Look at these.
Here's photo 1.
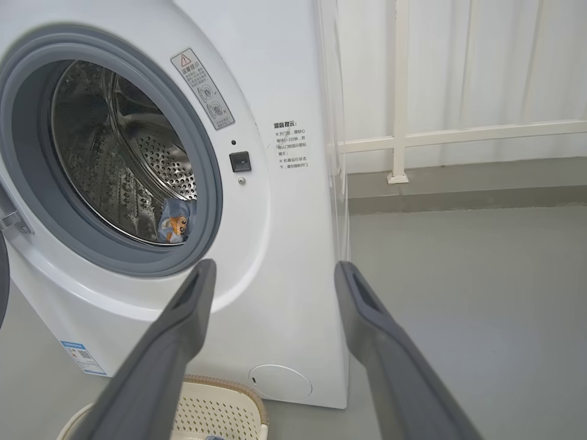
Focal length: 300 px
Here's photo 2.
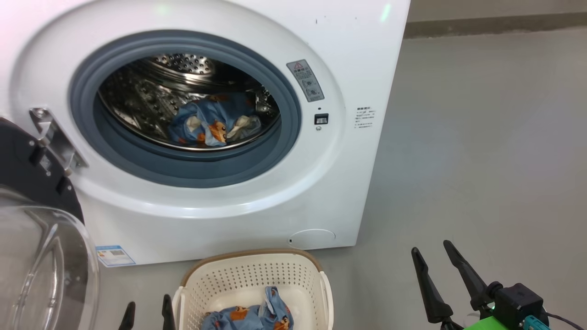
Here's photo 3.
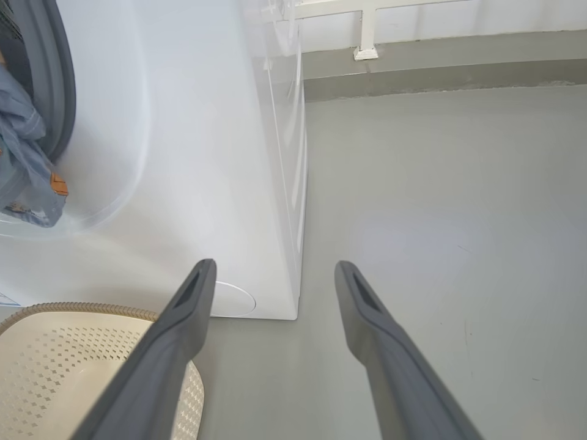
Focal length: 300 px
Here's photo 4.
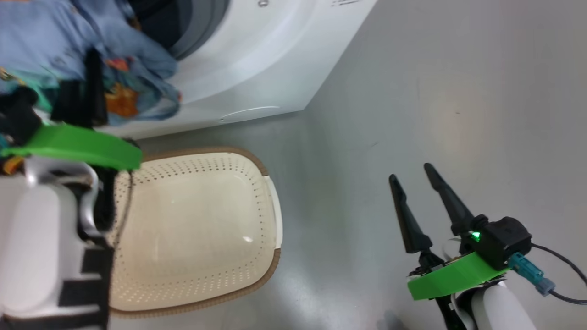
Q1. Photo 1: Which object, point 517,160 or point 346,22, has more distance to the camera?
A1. point 517,160

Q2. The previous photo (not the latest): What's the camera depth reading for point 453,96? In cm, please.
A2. 83.9

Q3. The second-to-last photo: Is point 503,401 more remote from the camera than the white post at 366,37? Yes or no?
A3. no

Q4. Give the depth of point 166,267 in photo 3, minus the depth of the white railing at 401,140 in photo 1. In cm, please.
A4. -68.3

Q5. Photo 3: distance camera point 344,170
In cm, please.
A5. 68.0

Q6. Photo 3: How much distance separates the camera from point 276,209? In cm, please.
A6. 27.0

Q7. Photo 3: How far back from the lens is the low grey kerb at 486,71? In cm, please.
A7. 82.1

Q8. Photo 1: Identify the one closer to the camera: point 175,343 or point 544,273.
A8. point 175,343

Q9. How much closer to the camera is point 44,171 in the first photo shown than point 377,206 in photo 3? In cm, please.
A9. 17.6

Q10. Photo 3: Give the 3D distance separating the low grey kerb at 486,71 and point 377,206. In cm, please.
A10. 56.0

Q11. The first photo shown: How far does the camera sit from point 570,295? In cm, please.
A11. 65.7

